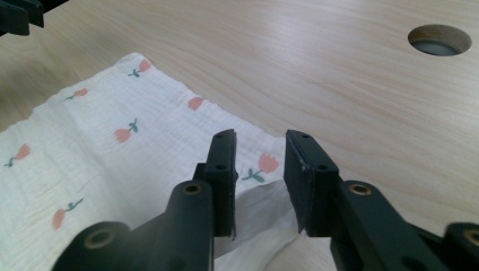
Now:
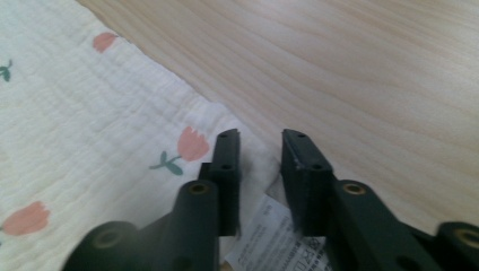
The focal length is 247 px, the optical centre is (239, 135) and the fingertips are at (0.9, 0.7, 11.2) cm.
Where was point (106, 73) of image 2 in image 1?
[200, 123]
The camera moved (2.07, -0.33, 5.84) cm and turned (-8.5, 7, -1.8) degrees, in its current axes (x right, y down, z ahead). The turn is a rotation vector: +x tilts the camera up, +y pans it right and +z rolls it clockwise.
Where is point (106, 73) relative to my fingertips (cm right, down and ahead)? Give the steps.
In image 1: (200, 123)
Lens distortion: small
Corrected for the turn = (200, 123) rotated by (8.5, -7, 1.8) degrees = (168, 83)
Disparity in x = 168 − 106 = 62 px
Pixels from centre = 168 − 239 = -71 px
Depth = (focal length × move right − pixels from centre × move ahead) ÷ disparity = (247 × 2.07 − (-71) × 5.84) ÷ 62 = (511.29 − (-414.64)) ÷ 62 = 925.93 ÷ 62 = 14.9 cm
Right of the camera = (x − centre x) × depth ÷ focal length = (106 − 239) × 14.9 ÷ 247 = -8.0 cm
Down from the camera = (y − centre y) × depth ÷ focal length = (73 − 135) × 14.9 ÷ 247 = -3.7 cm
Offset = (right, down, depth) − fingertips = (-8.0, -3.7, 14.9) − (0.9, 0.7, 11.2) = (-8.9, -4.4, 3.7) cm
Between the fingers? no
